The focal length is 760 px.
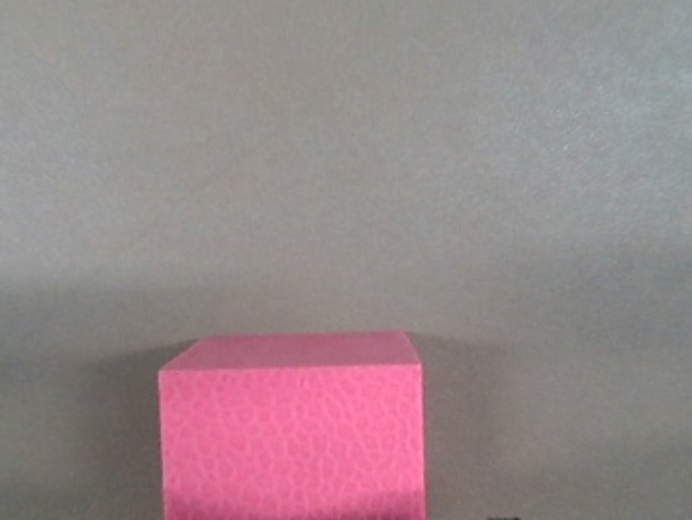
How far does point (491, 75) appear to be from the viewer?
0.227 metres

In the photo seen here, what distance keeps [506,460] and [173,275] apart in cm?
11.5

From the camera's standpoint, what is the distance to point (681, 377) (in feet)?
0.758

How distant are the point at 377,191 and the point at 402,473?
3.55 inches

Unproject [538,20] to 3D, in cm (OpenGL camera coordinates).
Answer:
(5.7, 7.1, -22.6)

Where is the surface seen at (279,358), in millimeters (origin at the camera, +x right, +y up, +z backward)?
(-16, -24, -184)

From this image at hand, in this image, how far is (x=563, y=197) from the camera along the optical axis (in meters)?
0.229

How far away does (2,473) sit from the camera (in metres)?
0.230

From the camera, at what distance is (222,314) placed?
0.229m

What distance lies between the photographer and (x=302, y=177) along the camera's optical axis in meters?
0.228

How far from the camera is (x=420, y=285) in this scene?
0.229 meters

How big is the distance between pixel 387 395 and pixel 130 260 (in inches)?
3.94

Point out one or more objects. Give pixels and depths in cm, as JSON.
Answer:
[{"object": "red block", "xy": [293, 469], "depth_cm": 16.8}]

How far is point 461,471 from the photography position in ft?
0.760

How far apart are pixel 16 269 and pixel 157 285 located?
4.4cm
